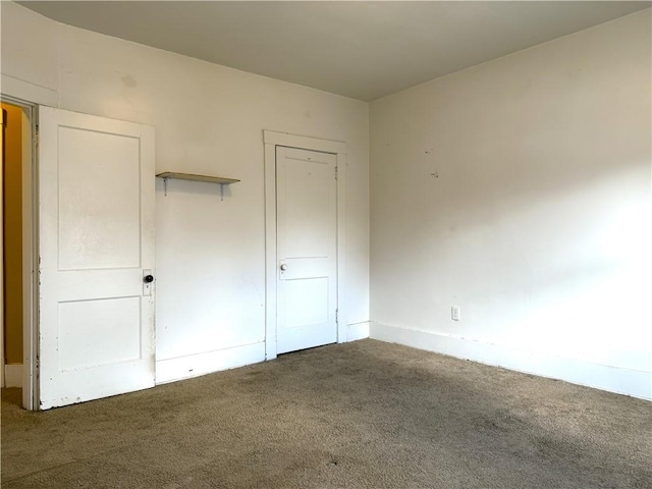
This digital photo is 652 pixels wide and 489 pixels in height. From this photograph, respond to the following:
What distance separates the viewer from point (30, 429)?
8.57ft

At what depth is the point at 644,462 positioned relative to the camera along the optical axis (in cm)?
220

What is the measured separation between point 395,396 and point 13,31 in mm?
3561

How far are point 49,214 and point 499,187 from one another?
3.51 meters

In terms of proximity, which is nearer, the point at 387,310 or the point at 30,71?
the point at 30,71

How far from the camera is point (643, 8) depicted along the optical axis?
2.98 meters

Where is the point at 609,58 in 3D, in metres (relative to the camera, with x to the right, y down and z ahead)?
(2.07, -1.36, 3.18)

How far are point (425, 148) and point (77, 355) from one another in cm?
354

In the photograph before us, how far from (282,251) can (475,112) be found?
2231mm

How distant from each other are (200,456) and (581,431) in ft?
7.09

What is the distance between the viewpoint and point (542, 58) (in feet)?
11.6

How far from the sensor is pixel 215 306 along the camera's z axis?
3838mm

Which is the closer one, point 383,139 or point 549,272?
point 549,272

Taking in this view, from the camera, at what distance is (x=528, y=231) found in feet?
11.9

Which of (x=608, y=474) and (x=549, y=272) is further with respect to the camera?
(x=549, y=272)

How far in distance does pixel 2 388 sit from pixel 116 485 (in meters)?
2.08

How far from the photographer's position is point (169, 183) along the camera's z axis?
11.7 feet

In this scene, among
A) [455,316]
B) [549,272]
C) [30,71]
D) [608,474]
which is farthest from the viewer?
[455,316]

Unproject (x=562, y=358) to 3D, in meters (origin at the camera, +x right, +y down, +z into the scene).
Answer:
(1.87, 0.90, 3.44)

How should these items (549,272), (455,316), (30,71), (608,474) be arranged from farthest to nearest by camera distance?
(455,316) > (549,272) > (30,71) > (608,474)

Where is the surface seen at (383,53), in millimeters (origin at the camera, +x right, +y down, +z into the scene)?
(484, -1607, 3662)

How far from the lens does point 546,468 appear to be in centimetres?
214

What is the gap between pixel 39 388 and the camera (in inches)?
114
